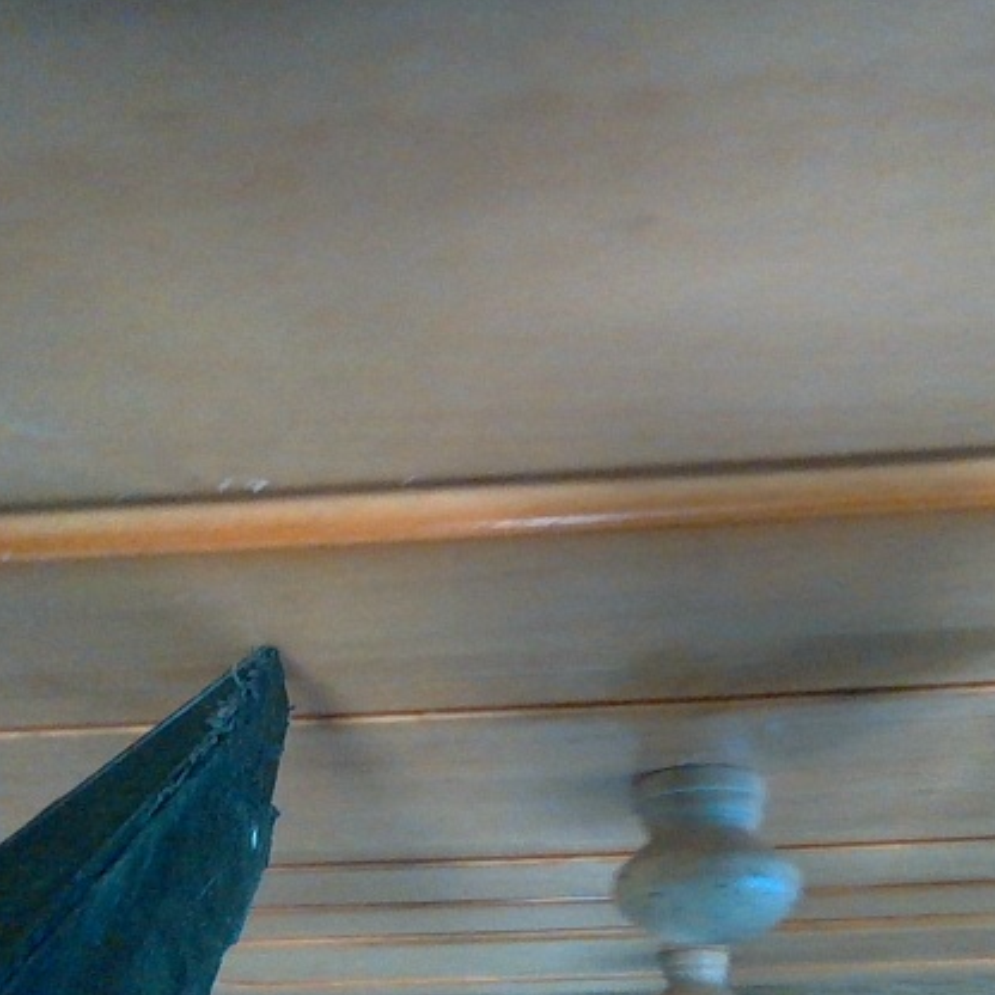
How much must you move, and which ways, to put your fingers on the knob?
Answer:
Right 0.8 cm, down 4.5 cm, forward 0.8 cm.
